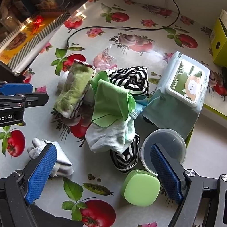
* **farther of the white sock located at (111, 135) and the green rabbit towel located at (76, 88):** green rabbit towel
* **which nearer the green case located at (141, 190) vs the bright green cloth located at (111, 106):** green case
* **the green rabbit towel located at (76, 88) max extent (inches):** 4.4
